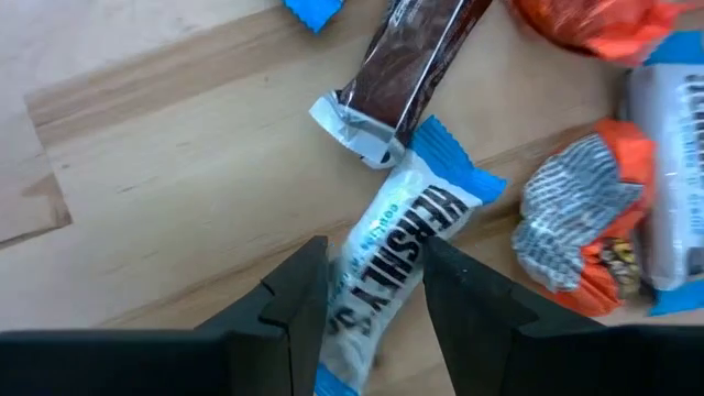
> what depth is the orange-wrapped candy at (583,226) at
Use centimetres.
Approx. 10.4cm
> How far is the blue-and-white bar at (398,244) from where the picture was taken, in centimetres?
Approx. 10.3cm
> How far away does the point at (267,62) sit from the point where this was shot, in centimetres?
Approx. 11.6cm
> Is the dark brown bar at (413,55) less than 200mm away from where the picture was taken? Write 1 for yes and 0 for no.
1
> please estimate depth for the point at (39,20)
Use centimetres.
Approx. 11.2cm
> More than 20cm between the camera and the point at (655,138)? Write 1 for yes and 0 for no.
0
